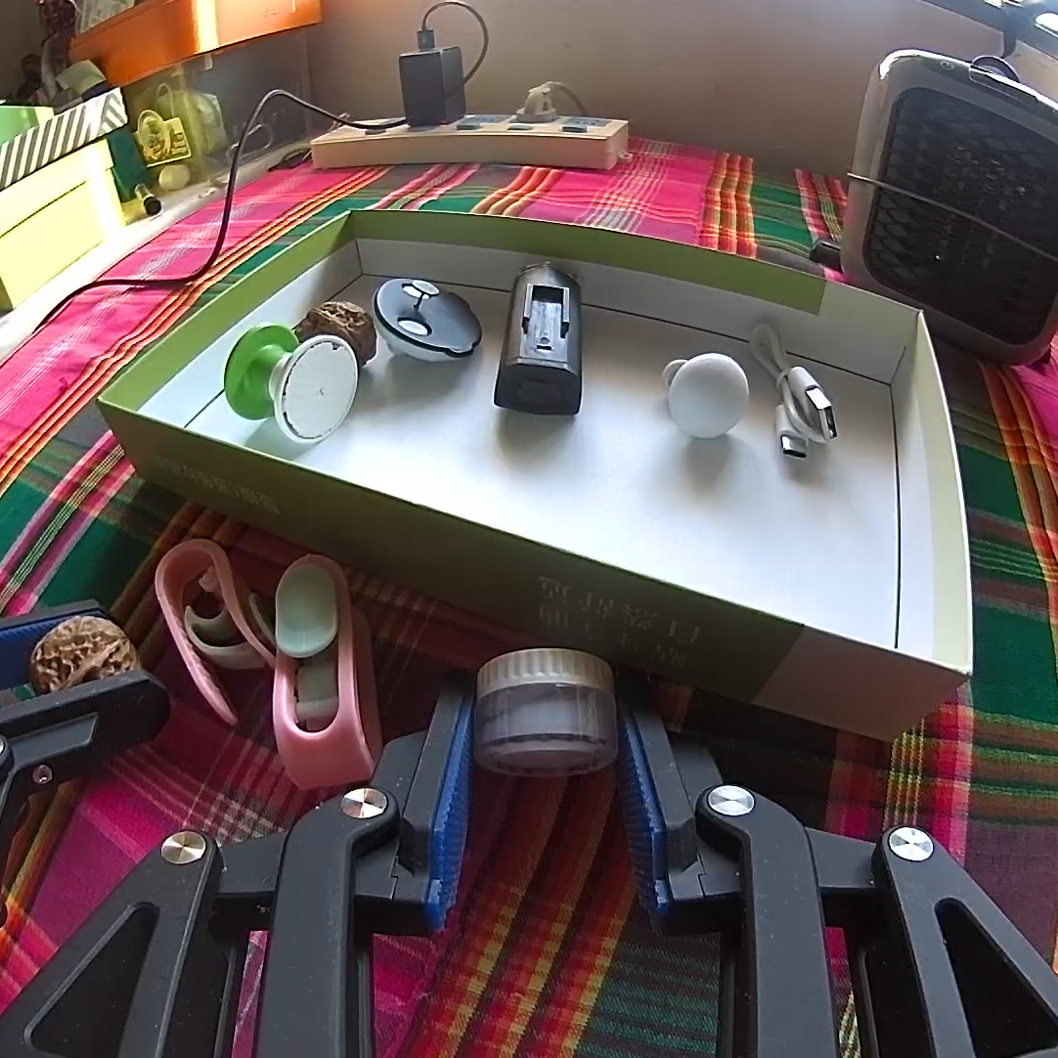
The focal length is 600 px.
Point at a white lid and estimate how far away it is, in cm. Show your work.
Position in the image: (518, 668)
Edges: (478, 673), (611, 672)
Span in pixels = √((611 - 478)² + (673 - 672)²) = 133 px
Actual span ≈ 2.5 cm
Depth = focal length × actual span / span in pixels = 600 × 2.5 / 133 = 11.3 cm
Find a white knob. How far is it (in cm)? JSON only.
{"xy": [708, 390], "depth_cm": 16.5}
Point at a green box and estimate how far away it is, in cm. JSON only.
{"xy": [812, 589], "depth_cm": 14.4}
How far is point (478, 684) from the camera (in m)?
0.110
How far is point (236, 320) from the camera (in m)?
0.195
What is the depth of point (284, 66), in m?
0.450
